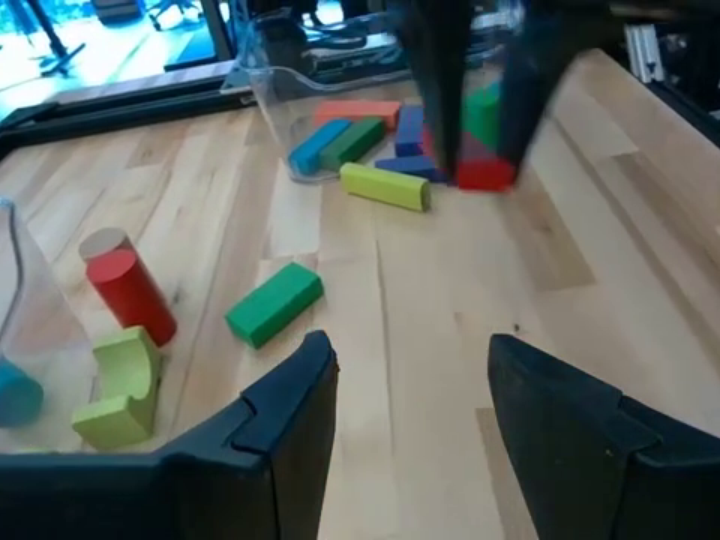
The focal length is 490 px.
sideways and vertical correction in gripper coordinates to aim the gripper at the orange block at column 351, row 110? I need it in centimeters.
2.8 centimeters to the left; 4.4 centimeters up

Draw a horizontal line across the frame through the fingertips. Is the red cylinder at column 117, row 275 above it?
Yes

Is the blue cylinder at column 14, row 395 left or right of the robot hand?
Left

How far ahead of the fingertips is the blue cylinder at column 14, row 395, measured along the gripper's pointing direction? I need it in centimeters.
13.3 centimeters

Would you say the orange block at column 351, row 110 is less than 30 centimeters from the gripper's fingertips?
No

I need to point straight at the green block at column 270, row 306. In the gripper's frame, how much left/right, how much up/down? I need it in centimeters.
7.1 centimeters to the left; 6.7 centimeters down

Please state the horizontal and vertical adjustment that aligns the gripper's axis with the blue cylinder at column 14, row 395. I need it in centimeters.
20.9 centimeters to the left; 10.0 centimeters down

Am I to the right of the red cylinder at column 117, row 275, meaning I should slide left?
Yes

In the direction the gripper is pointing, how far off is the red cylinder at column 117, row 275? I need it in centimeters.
16.4 centimeters

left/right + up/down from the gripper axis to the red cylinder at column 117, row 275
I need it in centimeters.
15.4 centimeters to the left; 4.0 centimeters down

